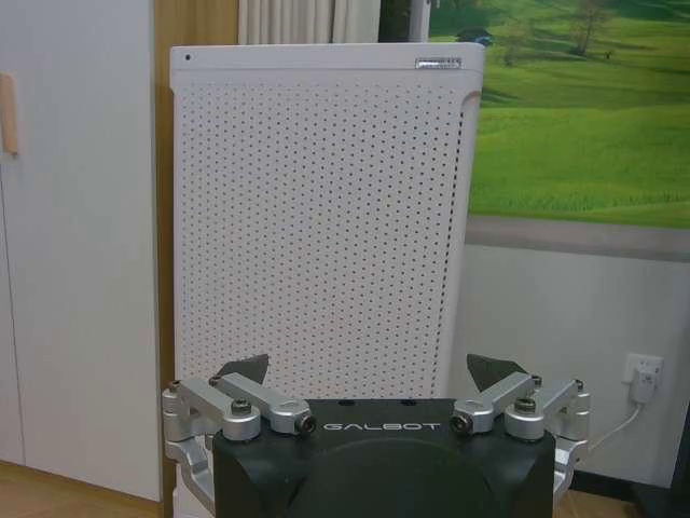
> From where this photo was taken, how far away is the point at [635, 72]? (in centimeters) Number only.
102.9
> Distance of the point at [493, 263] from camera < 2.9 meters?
Yes
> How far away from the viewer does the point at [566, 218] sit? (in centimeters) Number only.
112.1
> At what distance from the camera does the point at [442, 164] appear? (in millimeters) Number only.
682
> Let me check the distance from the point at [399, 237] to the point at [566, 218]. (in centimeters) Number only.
64.3
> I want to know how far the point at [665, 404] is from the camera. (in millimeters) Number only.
1130
